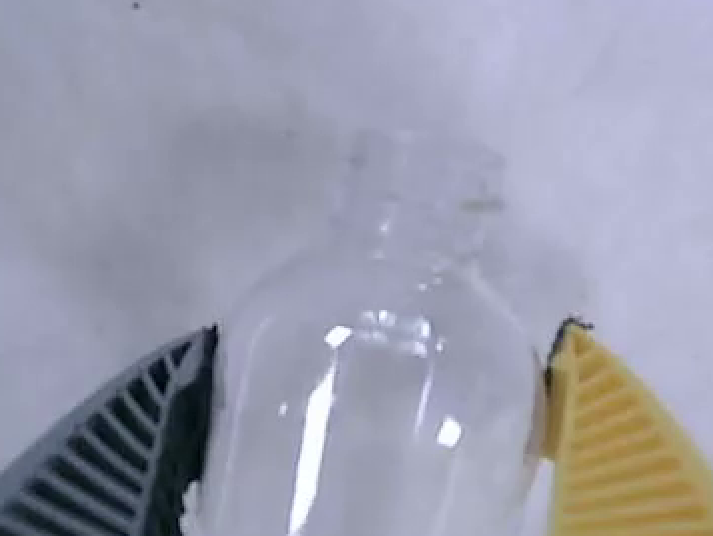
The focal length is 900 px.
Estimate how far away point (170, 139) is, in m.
0.130
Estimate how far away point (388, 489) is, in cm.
12.0
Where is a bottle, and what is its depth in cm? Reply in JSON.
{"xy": [376, 443], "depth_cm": 11.9}
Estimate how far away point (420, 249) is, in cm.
12.1
